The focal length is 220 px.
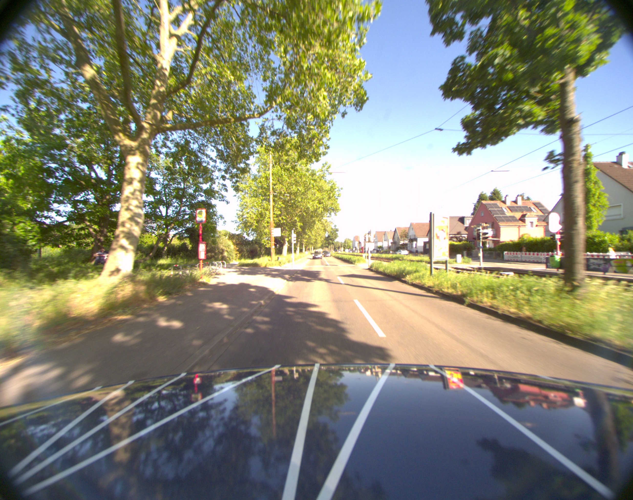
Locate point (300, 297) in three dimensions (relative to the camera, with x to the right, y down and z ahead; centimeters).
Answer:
(-63, 163, 797)

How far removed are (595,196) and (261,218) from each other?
30.8m

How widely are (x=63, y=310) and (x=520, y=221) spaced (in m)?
51.8

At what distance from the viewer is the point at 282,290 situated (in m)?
9.51

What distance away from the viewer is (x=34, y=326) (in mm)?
3883

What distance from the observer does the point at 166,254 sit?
19.4 metres

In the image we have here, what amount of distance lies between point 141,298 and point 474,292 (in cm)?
914

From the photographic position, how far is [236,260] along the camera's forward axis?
27039 mm

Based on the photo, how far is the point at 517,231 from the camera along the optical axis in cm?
3708

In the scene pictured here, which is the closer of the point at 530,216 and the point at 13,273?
the point at 13,273

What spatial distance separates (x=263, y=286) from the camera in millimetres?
9946

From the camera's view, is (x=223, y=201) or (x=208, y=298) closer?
(x=208, y=298)

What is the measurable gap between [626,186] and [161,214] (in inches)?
1711

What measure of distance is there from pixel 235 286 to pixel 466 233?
2312 inches

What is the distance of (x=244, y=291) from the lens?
8.74 metres

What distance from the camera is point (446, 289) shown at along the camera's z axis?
7.62 m

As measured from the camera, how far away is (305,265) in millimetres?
25263

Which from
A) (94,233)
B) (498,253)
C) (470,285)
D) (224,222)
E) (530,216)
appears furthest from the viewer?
(530,216)

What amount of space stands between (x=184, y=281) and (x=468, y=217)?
63.5m

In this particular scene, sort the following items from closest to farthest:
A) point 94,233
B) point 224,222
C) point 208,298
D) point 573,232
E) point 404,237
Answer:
point 573,232, point 208,298, point 94,233, point 224,222, point 404,237

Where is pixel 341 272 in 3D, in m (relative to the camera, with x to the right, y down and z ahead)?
(1.92, 1.57, 17.88)

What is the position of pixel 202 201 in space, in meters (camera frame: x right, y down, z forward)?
(-9.42, -4.17, 18.20)

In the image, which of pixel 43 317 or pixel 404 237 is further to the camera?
pixel 404 237
